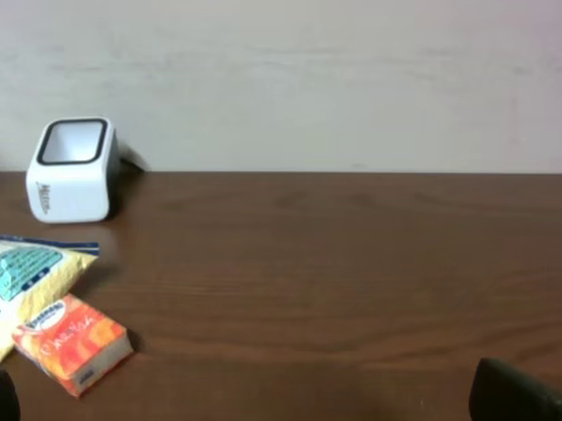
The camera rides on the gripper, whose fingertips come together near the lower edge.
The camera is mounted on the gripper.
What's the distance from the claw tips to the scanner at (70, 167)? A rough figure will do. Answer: 446 mm
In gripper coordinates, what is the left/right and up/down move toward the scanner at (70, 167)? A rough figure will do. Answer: 183 mm to the left, 53 mm down
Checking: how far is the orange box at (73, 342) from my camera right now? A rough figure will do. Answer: 303 mm
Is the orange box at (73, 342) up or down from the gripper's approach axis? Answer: down
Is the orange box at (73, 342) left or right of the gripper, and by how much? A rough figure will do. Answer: 112 mm to the left
